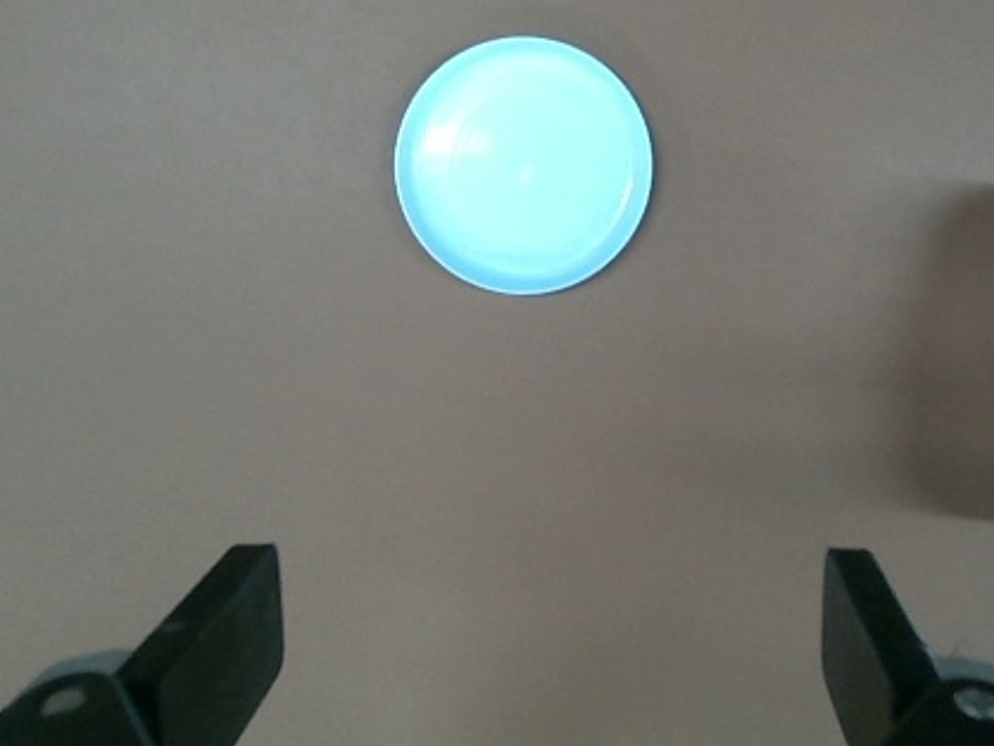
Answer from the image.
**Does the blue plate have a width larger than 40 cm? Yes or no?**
no

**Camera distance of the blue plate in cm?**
around 67.5 cm

